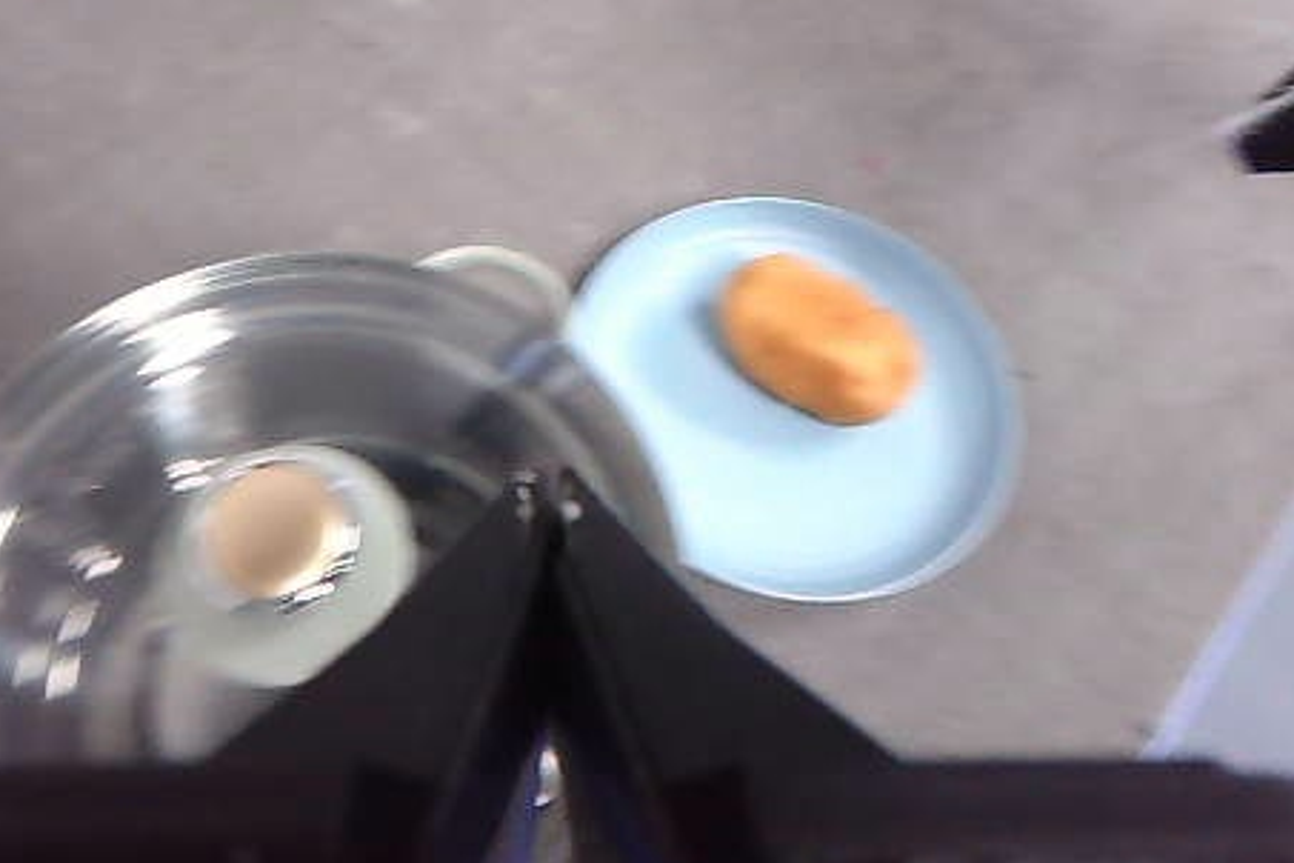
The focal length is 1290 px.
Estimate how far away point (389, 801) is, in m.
0.064
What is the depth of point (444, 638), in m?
0.094
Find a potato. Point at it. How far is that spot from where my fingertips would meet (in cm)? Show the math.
Where the fingertips would meet: pixel (546, 512), depth ≈ 13.3 cm
Potato: pixel (818, 338), depth ≈ 56.7 cm
Ahead = object depth − fingertip depth = 56.7 − 13.3 = 43.4 cm
Right of the fingertips ≈ 11.9 cm
Down from the fingertips ≈ 1.2 cm
Total distance = √(ahead² + right² + down²) = √(43.4² + 11.9² + 1.2²) = 45.0 cm
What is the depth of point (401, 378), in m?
0.476
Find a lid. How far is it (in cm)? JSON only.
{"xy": [72, 538], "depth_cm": 43.0}
